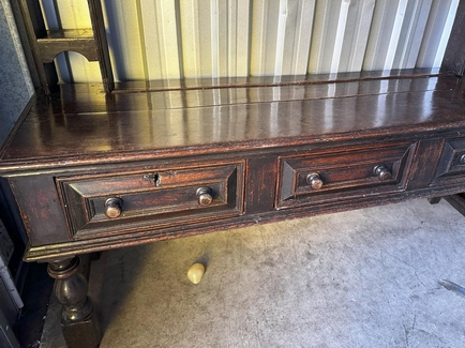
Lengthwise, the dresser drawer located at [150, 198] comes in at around forty-six centimetres.
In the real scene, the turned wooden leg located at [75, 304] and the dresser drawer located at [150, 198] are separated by forty-three centimetres, point to point.
